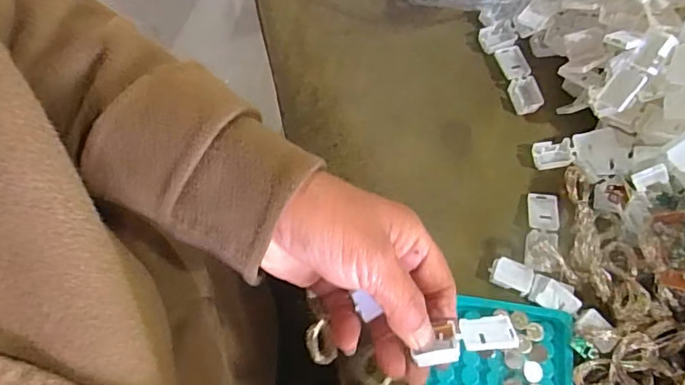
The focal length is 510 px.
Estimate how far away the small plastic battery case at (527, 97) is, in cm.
38.3
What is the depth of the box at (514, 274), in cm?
33.4
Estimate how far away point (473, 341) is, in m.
0.260
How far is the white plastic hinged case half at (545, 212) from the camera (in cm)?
35.2
